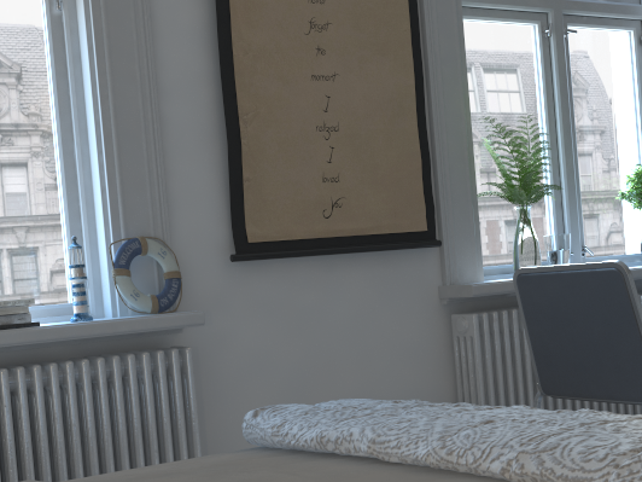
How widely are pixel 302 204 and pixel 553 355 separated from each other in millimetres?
950

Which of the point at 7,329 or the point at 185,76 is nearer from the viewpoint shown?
the point at 7,329

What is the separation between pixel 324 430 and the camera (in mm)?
1564

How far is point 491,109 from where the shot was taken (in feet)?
13.1

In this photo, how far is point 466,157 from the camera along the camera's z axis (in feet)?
12.3

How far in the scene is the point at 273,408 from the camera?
5.94 ft

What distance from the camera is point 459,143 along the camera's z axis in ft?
12.3

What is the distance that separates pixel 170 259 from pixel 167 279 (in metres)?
0.06

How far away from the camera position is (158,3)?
3218mm

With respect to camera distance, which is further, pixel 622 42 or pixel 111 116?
pixel 622 42

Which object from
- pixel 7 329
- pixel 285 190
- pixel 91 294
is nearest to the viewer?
pixel 7 329

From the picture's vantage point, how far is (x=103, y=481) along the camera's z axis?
158 centimetres

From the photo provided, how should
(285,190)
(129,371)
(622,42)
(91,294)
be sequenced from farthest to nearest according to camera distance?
(622,42) > (285,190) > (91,294) > (129,371)

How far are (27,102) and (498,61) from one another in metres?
1.79

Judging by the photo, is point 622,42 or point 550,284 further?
point 622,42

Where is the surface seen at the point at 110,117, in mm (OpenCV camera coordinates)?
(-601, -350, 3097)

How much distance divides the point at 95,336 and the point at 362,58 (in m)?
1.31

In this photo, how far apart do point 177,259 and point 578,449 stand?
7.09 feet

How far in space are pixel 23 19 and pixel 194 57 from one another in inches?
19.7

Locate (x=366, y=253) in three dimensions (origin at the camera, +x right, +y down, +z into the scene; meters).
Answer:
(0.15, 0.04, 3.53)

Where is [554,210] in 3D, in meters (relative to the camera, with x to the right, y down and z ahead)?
(0.90, -0.11, 4.10)

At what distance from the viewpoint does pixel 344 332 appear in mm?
3463

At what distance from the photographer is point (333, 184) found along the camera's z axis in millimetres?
3444
